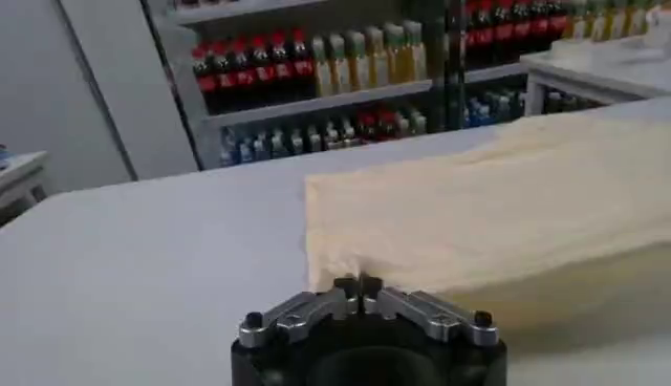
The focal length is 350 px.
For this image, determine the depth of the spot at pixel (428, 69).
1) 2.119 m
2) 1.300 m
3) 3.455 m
2)
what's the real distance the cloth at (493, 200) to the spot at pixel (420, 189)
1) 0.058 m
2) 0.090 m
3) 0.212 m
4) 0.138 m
2)
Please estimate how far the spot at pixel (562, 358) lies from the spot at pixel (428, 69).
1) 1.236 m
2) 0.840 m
1)
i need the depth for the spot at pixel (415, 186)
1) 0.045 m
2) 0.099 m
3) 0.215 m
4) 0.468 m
4)
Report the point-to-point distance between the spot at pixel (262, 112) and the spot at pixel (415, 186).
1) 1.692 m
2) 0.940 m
2)
